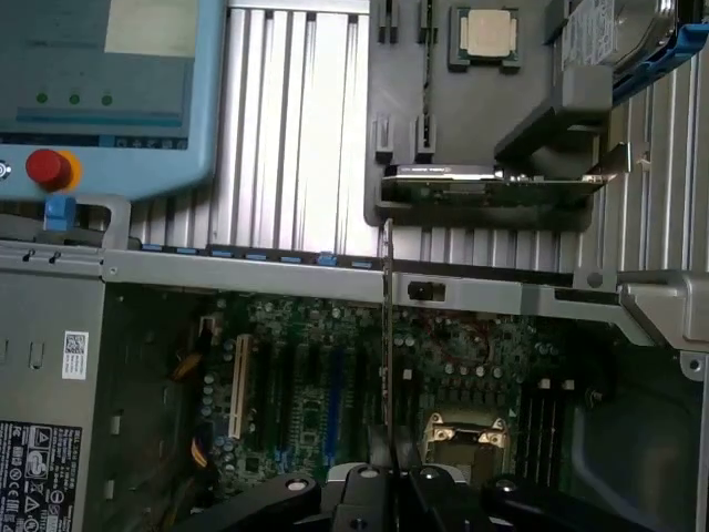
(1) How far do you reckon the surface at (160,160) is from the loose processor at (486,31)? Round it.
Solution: 31 cm.
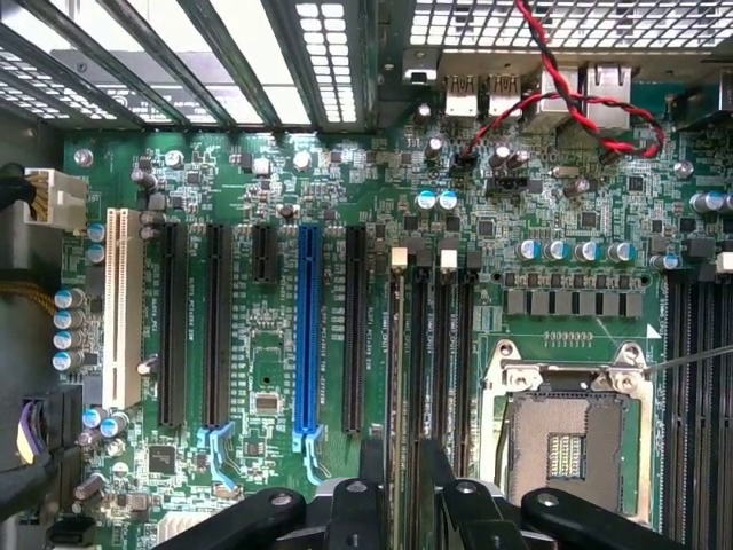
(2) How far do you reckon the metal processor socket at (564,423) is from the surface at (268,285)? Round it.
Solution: 15 cm.
